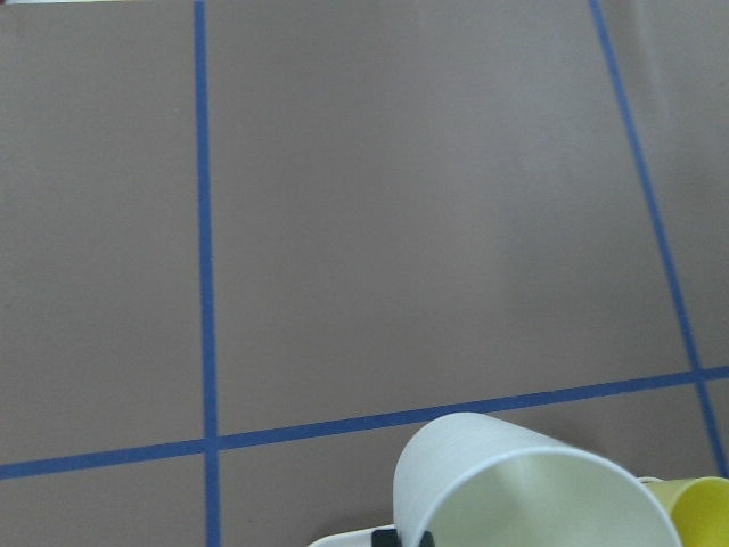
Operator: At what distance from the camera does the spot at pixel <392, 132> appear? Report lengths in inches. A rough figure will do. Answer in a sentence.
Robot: The estimated depth of the spot at pixel <392, 132> from the camera is 19 inches.
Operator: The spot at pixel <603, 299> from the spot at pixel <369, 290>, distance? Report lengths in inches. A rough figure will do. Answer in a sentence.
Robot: Measured in 3D, the distance from the spot at pixel <603, 299> to the spot at pixel <369, 290> is 8 inches.
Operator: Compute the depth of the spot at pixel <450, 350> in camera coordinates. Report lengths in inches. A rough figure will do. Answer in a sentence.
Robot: Along the camera's viewing axis, the spot at pixel <450, 350> is 17 inches out.
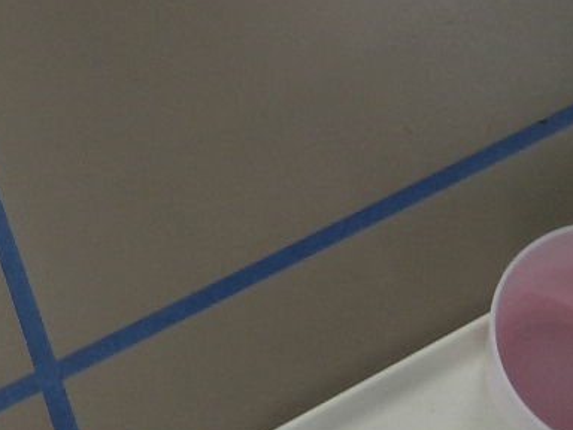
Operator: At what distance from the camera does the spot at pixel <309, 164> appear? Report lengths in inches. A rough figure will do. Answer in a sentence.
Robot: The estimated depth of the spot at pixel <309, 164> from the camera is 14 inches.
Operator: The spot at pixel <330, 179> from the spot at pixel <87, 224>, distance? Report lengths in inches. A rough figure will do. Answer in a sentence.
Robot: Measured in 3D, the distance from the spot at pixel <330, 179> to the spot at pixel <87, 224> is 5 inches.
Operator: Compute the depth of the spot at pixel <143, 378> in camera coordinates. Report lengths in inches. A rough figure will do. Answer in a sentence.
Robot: Along the camera's viewing axis, the spot at pixel <143, 378> is 12 inches out.
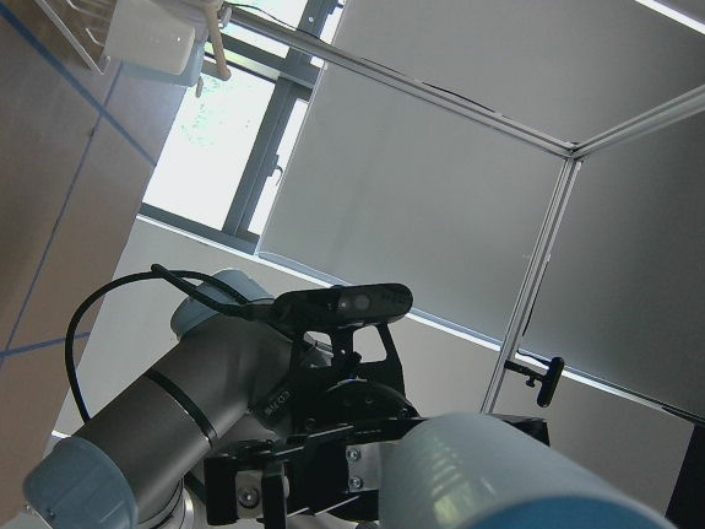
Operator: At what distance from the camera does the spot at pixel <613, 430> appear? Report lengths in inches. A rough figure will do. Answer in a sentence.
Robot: The estimated depth of the spot at pixel <613, 430> from the camera is 102 inches.
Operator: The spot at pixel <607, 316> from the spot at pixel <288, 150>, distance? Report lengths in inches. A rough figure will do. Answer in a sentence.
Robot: Measured in 3D, the distance from the spot at pixel <607, 316> to the spot at pixel <288, 150> is 67 inches.
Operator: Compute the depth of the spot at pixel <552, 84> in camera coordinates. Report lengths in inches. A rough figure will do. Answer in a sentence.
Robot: Along the camera's viewing axis, the spot at pixel <552, 84> is 106 inches out.
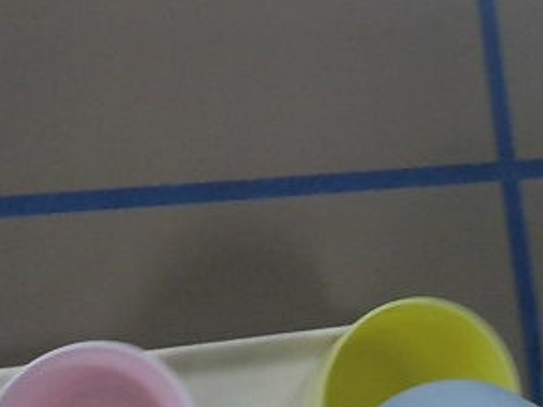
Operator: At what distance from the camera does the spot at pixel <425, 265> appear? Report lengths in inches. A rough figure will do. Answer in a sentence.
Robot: The estimated depth of the spot at pixel <425, 265> from the camera is 15 inches.
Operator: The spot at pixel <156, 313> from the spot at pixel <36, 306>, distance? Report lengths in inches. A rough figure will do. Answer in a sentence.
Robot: Measured in 3D, the distance from the spot at pixel <156, 313> to the spot at pixel <36, 306> is 2 inches.
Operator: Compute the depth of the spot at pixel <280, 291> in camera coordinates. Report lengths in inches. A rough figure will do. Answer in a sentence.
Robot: Along the camera's viewing axis, the spot at pixel <280, 291> is 15 inches out.
